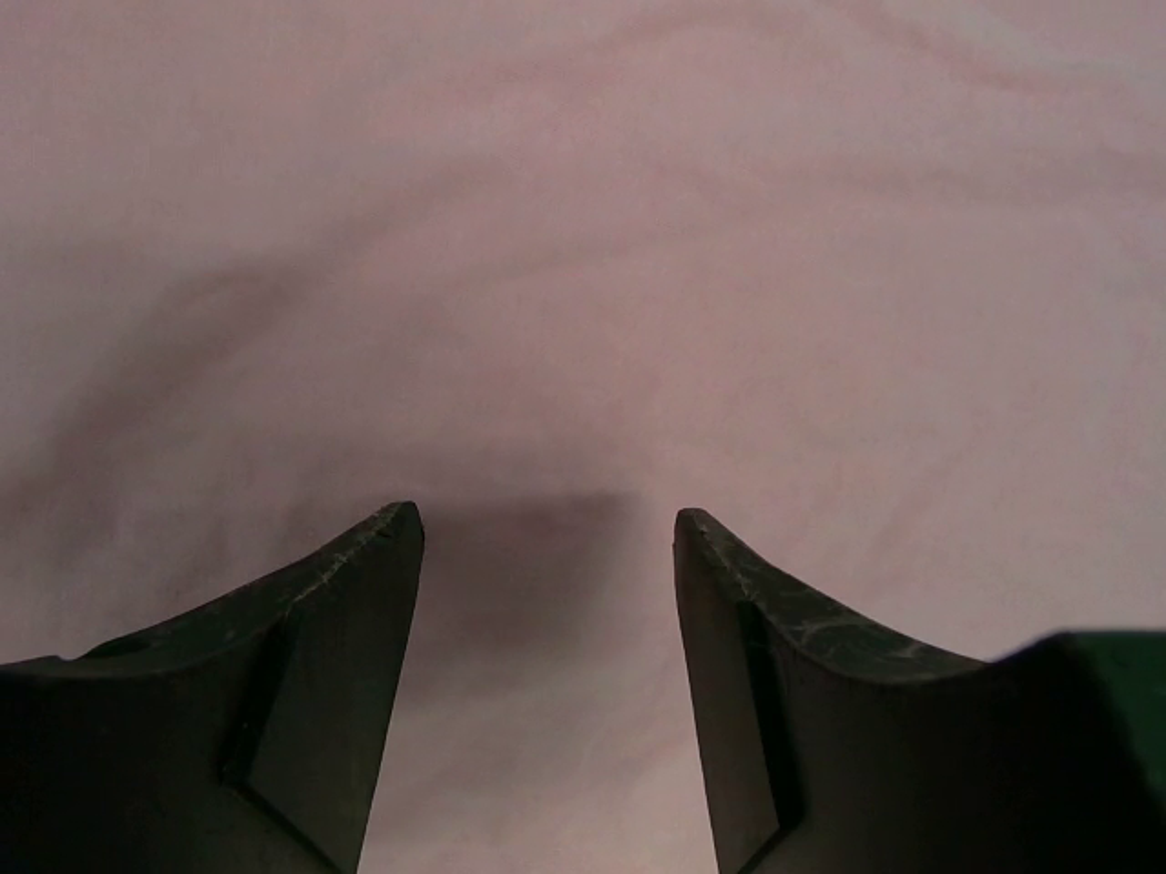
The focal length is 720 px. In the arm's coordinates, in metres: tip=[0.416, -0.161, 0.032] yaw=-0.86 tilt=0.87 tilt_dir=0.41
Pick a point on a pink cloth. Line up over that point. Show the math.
Pink cloth: pixel (603, 272)
Going straight down, the gripper lands at: (523, 511)
Offset right in the picture ~ 0.019 m
Offset up in the picture ~ 0.055 m
Picture right, in the arm's axes = (cos(yaw), sin(yaw)) = (cos(-0.86), sin(-0.86)) = (0.652, -0.758)
Picture up, in the arm's axes = (-sin(yaw), cos(yaw)) = (0.758, 0.652)
Move = offset right * picture right + offset up * picture up = 0.019 * (0.652, -0.758) + 0.055 * (0.758, 0.652) = (0.054, 0.021) m
Goal = tip + move = (0.416, -0.161) + (0.054, 0.021) = (0.470, -0.140) m
Length of the move = sqrt(0.054**2 + 0.021**2) = 0.058 m
Lined up before moving (within 0.02 m)? 0.058 >= 0.02, so no
